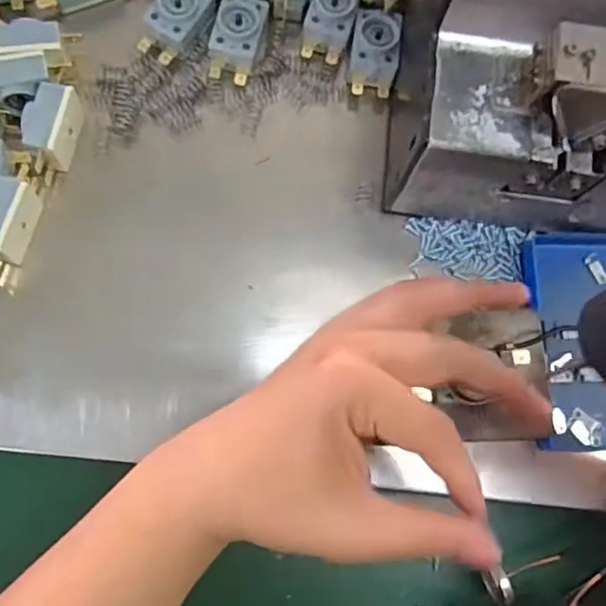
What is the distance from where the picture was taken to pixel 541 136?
10.61 inches

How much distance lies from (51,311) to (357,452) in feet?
0.596

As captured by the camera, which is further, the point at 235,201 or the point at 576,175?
the point at 235,201

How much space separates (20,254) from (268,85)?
0.168 m

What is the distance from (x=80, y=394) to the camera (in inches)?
11.69

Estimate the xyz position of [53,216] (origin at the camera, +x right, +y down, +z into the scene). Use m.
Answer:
(-0.139, -0.047, 0.327)

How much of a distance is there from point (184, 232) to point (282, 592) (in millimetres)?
202

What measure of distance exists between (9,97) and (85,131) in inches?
1.62

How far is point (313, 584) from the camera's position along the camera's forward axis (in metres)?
0.312

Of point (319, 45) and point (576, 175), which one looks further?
point (319, 45)

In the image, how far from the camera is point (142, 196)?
33.7 centimetres

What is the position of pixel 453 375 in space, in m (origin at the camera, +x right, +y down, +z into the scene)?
(0.060, 0.029, 0.242)

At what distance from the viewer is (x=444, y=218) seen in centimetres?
33.9

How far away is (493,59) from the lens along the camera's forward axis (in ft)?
0.900

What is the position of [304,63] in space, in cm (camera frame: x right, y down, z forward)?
(0.0, -13.8, 35.5)

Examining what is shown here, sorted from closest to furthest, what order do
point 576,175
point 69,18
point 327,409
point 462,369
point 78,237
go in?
point 327,409
point 462,369
point 576,175
point 78,237
point 69,18

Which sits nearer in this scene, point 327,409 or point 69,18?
point 327,409

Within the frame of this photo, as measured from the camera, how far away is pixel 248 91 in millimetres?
347

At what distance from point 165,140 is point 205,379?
0.456 feet

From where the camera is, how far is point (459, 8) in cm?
26.1

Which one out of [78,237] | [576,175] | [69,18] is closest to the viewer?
[576,175]

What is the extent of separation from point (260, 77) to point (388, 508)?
0.246 metres

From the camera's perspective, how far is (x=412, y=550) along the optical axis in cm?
23.0
